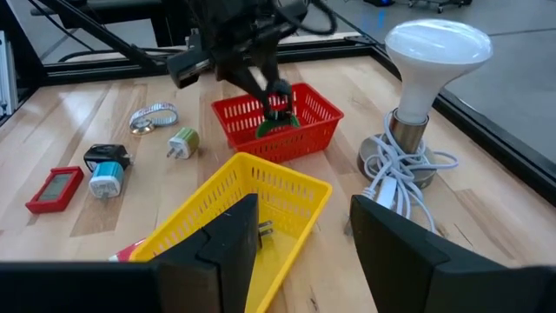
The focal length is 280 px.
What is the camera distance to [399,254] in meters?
0.071

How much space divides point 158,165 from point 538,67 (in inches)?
150.31

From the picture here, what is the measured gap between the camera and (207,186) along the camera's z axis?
0.902 feet

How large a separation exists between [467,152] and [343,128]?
17.8 cm

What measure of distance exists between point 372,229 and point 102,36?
0.643 meters

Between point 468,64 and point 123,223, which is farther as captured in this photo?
point 123,223

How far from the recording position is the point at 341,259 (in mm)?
276

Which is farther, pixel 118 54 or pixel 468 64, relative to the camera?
pixel 118 54

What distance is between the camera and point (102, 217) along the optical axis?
317 millimetres

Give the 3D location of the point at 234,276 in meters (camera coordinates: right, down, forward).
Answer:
(-0.011, 0.030, 0.072)

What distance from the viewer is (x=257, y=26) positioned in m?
0.320

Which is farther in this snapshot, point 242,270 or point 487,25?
point 487,25

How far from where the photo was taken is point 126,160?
14.61 inches

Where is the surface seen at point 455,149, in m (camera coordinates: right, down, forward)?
(0.255, -0.014, 0.406)

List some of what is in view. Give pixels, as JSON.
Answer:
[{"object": "green ring", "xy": [272, 124]}]

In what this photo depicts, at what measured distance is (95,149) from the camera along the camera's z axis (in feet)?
1.182

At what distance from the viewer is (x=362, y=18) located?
370.7 cm

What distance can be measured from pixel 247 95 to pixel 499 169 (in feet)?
1.174
